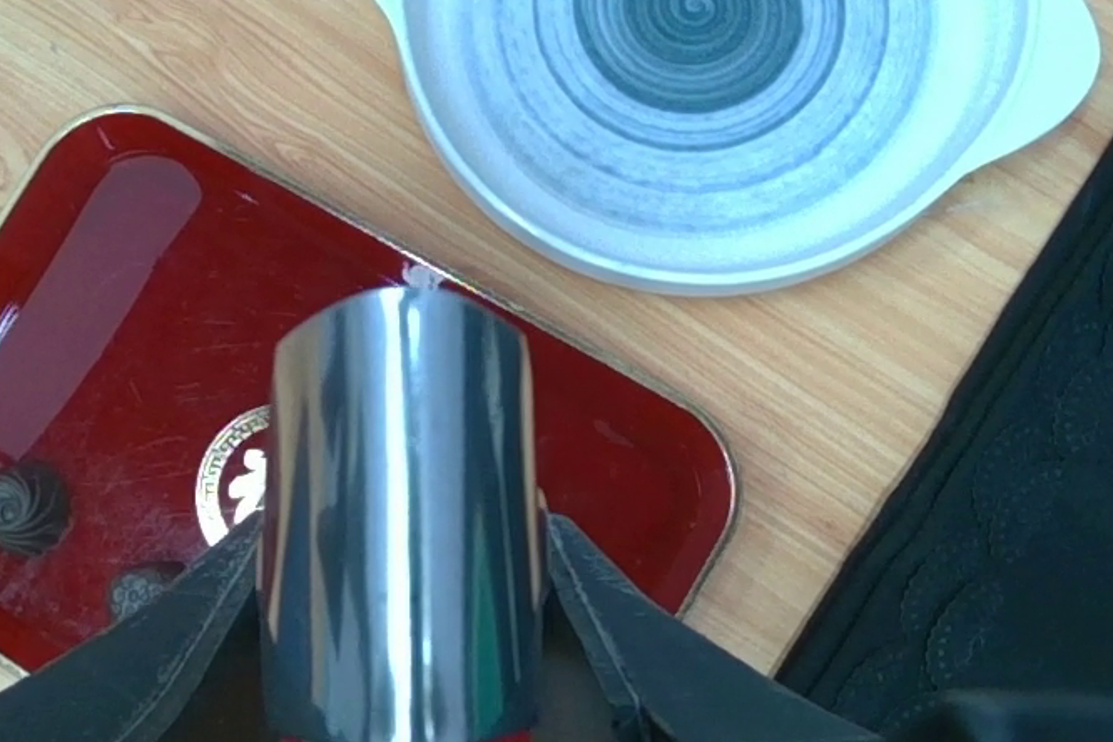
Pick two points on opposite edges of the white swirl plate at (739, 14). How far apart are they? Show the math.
Actual size ≈ 19.9 cm
Opposite edges: (401, 55), (1097, 55)
Size in the image = 1097 − 401 = 696 px
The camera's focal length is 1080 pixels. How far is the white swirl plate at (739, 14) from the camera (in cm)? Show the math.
Depth = focal length × actual size ÷ size in the image = 1080 × 19.9 ÷ 696 = 30.9 cm
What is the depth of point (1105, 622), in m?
0.30
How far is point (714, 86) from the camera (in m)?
0.33
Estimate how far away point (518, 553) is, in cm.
11.5
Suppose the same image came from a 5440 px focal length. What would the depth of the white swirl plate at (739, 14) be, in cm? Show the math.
Depth = focal length × actual size ÷ size in the image = 5440 × 19.9 ÷ 696 = 155.5 cm
